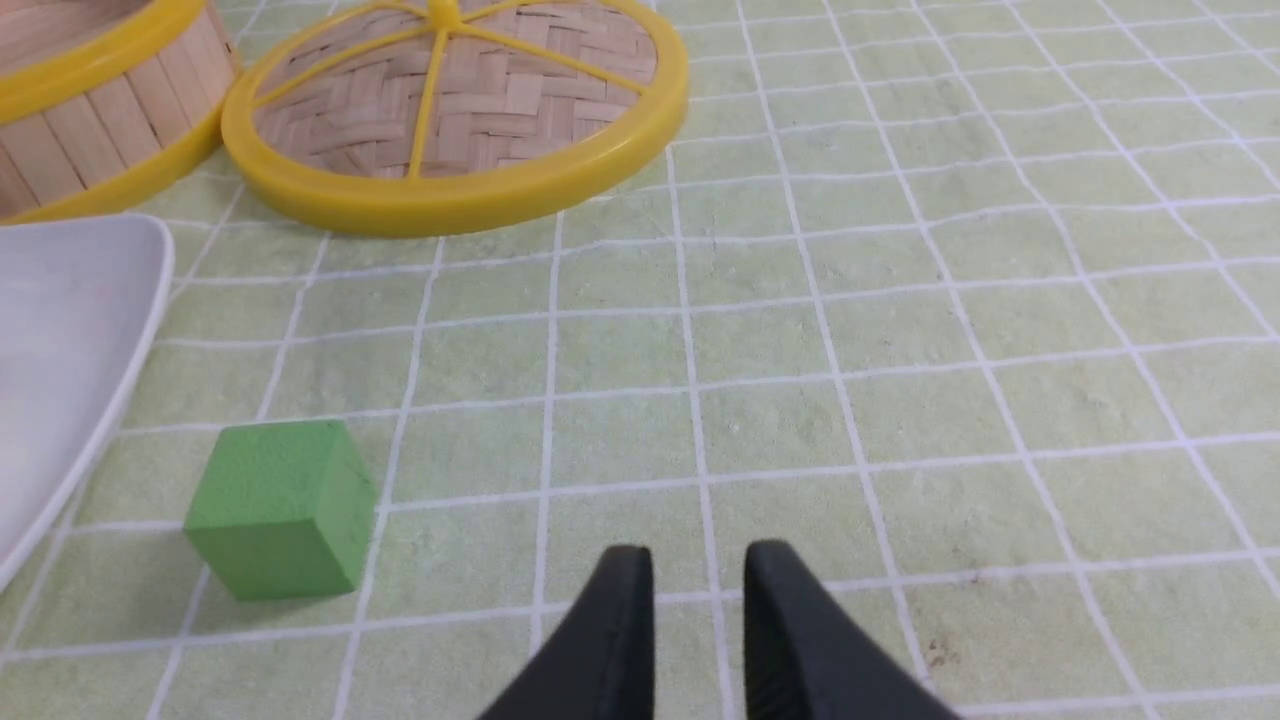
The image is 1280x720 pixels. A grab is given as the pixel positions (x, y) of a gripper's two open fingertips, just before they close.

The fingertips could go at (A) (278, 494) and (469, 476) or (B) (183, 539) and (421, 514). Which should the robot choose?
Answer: B

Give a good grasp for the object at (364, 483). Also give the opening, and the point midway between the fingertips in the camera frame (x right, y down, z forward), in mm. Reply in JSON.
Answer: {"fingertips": [[187, 566], [406, 509]], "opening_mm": 60, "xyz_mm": [-102, 46, 258]}

